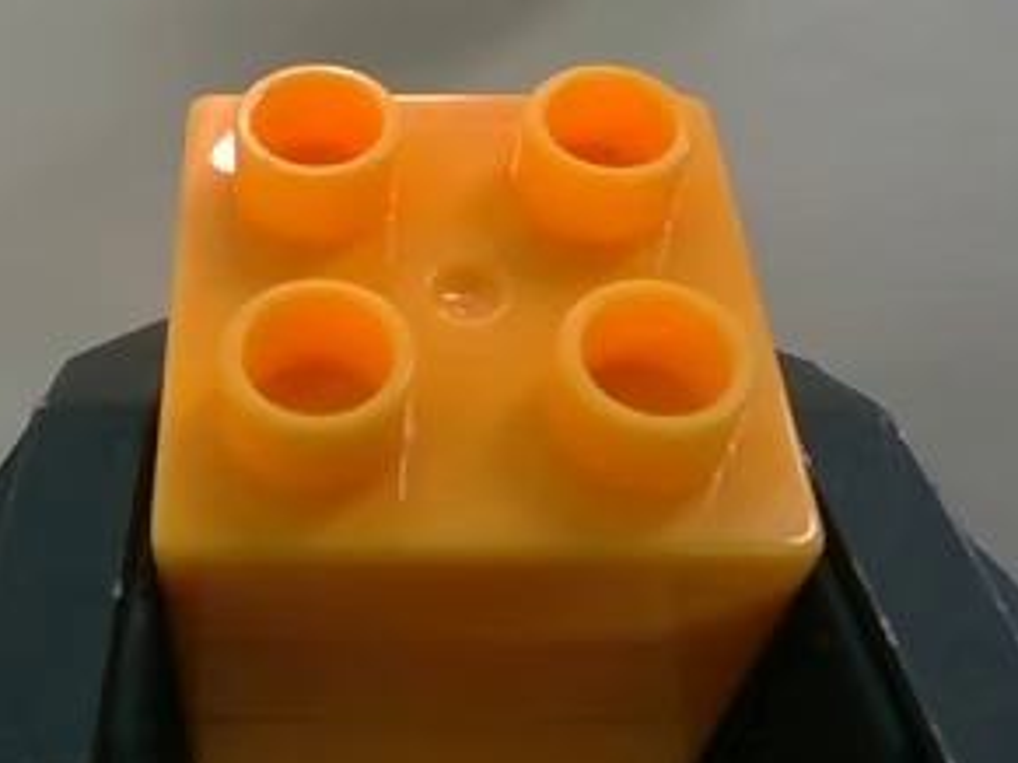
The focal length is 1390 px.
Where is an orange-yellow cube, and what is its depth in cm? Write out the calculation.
Pixel: (491, 530)
Endpoints: (159, 446), (795, 446)
Size in pixels = 795 - 159 = 636 px
True size ≈ 3.2 cm
Depth = focal length * true size / size in pixels = 1390 * 3.2 / 636 = 7.0 cm
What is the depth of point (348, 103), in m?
0.080
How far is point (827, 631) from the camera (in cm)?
6.6
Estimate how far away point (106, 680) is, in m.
0.061
